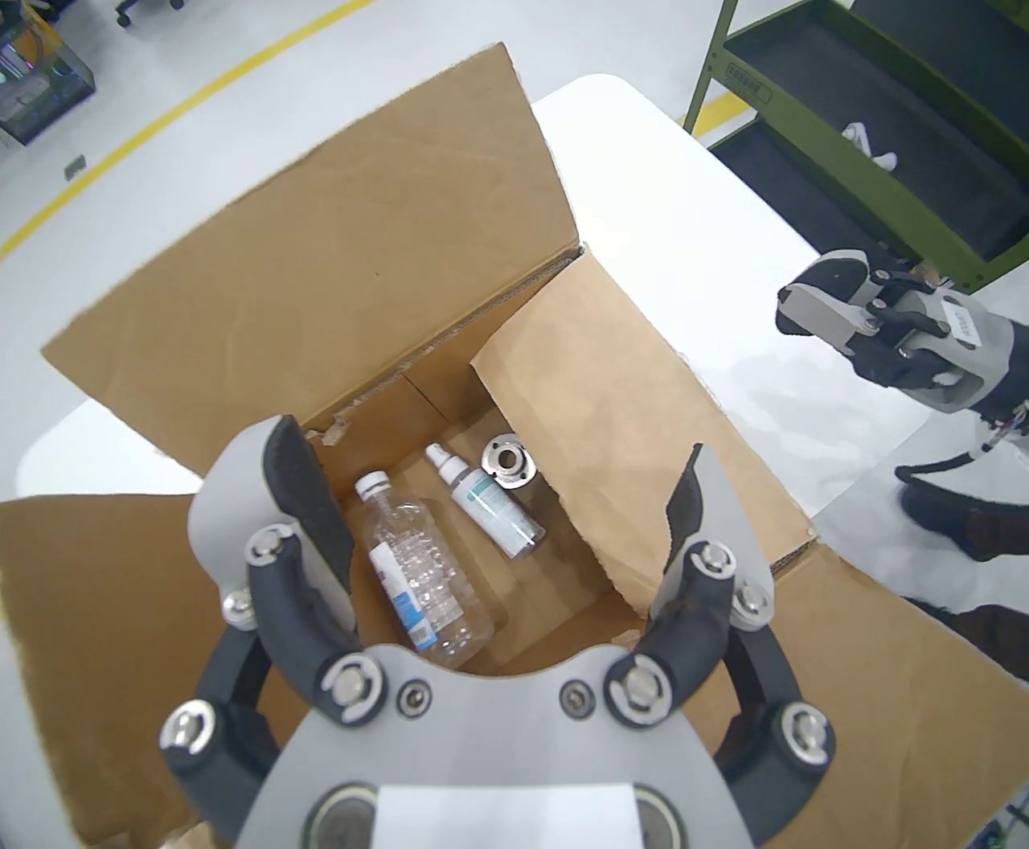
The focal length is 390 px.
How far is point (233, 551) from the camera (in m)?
0.084
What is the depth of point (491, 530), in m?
0.354
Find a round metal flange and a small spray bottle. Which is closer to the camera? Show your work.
Round metal flange: pixel (508, 459), depth ≈ 39.5 cm
Small spray bottle: pixel (486, 502), depth ≈ 35.6 cm
Depths: 35.6 < 39.5
Answer: small spray bottle
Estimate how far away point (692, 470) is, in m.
0.107
